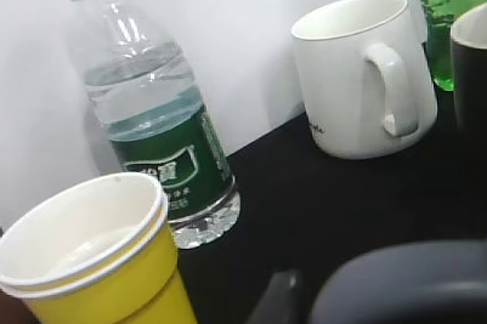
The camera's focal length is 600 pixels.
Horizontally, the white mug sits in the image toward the right.
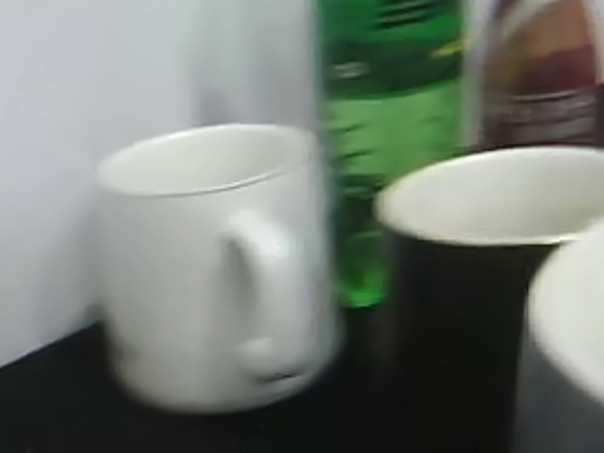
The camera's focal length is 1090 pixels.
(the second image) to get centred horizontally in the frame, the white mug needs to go right.
